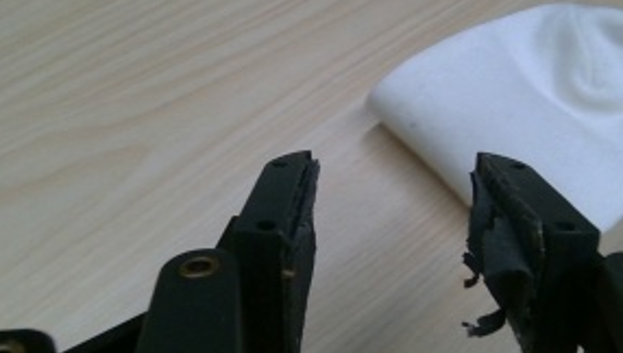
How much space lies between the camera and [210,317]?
0.208 ft

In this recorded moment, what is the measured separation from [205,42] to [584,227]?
0.169 meters

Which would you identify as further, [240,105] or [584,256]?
[240,105]

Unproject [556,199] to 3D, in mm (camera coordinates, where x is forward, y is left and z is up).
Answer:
(79, -43, -4)

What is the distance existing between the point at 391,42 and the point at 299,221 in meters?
0.134

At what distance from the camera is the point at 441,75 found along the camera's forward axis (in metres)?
0.156

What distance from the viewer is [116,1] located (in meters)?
0.216

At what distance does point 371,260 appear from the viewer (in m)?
0.146

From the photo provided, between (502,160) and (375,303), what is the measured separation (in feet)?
0.208

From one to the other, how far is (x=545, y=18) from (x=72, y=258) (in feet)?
0.588

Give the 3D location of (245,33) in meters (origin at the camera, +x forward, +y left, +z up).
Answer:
(0.203, 0.028, 0.061)

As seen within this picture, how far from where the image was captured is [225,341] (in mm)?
59

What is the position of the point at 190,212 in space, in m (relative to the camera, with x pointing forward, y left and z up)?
(0.158, 0.039, -0.012)

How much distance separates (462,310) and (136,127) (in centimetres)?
12.9

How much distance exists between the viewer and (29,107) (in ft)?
0.603

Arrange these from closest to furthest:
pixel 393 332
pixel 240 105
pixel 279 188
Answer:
1. pixel 279 188
2. pixel 393 332
3. pixel 240 105

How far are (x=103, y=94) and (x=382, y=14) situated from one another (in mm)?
120

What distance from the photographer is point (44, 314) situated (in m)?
0.142

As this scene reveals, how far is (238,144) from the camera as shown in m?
0.172

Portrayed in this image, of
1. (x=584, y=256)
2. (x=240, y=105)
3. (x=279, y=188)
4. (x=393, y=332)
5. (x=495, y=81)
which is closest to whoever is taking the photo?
(x=584, y=256)

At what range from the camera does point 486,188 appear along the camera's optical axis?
0.094 meters

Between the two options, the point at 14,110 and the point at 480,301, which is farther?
the point at 14,110

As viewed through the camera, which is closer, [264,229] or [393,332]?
[264,229]
